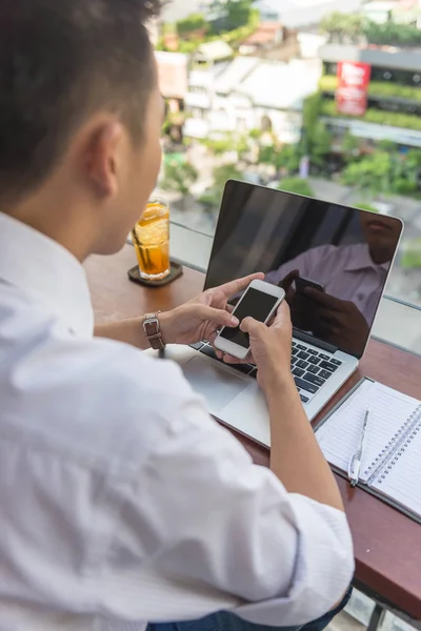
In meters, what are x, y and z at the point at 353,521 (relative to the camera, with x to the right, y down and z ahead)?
(0.15, 0.22, 0.55)

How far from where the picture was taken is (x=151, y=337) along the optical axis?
79cm

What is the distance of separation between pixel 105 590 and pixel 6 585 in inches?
2.6

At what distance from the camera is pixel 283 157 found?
2320 millimetres

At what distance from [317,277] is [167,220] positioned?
0.35m

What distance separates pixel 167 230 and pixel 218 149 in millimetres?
1336

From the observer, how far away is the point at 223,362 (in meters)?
0.78

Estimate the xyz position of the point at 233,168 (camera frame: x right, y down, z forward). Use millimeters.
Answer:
(90, -582, 2059)

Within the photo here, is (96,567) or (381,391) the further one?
(381,391)

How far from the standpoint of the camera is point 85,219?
43 cm

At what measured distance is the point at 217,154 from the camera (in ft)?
7.20

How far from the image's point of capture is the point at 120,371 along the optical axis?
36 centimetres

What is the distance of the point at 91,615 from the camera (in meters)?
0.40

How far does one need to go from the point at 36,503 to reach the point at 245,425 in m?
0.37

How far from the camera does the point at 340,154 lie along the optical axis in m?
2.37

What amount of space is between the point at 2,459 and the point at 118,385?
0.09 metres

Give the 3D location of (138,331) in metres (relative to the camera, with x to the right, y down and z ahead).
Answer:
(-0.11, 0.03, 0.80)

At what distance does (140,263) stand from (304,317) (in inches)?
14.0

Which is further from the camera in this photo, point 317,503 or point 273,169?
point 273,169

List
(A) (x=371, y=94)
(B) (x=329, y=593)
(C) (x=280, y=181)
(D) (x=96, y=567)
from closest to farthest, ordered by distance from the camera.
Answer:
(D) (x=96, y=567), (B) (x=329, y=593), (C) (x=280, y=181), (A) (x=371, y=94)

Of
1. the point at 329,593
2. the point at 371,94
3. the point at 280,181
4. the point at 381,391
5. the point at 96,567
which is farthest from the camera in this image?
the point at 371,94

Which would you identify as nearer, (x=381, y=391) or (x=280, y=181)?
(x=381, y=391)

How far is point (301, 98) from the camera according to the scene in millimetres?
2205
